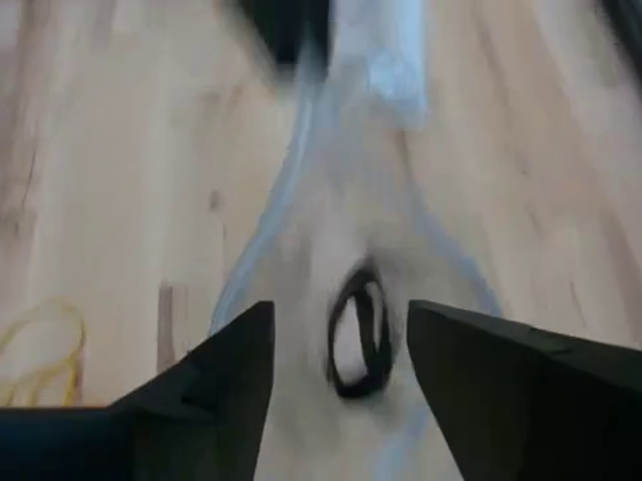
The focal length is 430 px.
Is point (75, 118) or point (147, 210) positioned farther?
point (75, 118)

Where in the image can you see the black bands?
(357, 336)

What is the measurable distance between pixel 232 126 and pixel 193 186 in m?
0.06

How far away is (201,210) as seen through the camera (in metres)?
0.30

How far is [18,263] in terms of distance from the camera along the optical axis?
28.3 centimetres

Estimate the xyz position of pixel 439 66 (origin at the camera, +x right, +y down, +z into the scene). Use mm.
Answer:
(92, -137, 345)

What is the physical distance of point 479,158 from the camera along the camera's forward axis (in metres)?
0.31

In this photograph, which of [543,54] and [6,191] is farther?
[543,54]

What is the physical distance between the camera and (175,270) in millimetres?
281

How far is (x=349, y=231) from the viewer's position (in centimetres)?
29.1

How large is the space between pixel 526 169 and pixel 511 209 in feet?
0.11

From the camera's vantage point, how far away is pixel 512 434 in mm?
71

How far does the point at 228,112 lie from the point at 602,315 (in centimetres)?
28.8

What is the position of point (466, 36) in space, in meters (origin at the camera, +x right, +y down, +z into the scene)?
(0.117, -0.165, 0.356)

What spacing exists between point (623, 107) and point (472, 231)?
158 mm

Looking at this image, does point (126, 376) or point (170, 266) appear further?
point (170, 266)

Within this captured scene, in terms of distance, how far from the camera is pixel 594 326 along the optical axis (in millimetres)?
267

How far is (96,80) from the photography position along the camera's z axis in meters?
0.34
